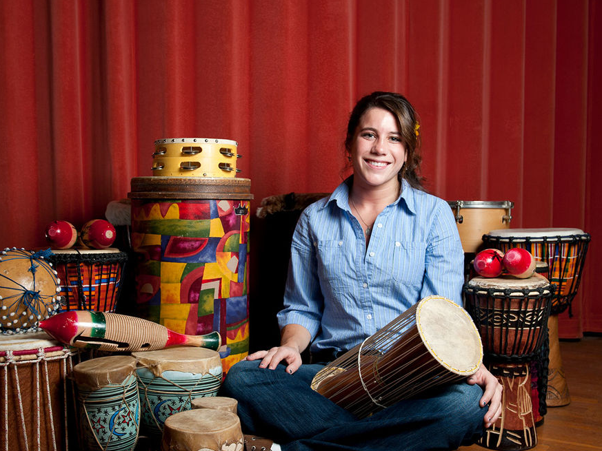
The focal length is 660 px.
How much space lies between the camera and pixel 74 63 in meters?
3.00

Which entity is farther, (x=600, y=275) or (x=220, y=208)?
(x=600, y=275)

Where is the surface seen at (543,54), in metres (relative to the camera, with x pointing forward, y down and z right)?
(3.93, -1.00, 1.41)

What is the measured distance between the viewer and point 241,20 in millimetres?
3281

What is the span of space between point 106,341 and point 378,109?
3.84 feet

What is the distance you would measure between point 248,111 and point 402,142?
1.29 metres

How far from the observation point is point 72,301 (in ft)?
7.67

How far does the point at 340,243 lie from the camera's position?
228 cm

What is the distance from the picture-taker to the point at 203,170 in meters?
2.43

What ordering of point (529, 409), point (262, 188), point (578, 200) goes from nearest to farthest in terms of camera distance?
point (529, 409) < point (262, 188) < point (578, 200)

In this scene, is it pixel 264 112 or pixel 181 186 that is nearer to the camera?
pixel 181 186

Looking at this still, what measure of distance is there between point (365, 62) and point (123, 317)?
2148 millimetres

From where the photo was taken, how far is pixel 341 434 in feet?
6.14

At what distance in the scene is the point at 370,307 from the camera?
221 centimetres

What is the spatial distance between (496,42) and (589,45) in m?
0.61

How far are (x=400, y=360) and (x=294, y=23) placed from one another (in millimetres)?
2149

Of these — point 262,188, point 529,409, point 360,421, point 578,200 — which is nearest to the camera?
point 360,421

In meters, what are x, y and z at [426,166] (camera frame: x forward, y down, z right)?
(3.80, -0.34, 0.72)

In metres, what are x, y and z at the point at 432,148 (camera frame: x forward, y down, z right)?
(3.78, -0.44, 0.74)

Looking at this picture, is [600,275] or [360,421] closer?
[360,421]

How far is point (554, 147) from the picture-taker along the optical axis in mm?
3998

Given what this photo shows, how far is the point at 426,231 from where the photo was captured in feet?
7.41

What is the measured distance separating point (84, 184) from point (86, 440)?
1.48 meters
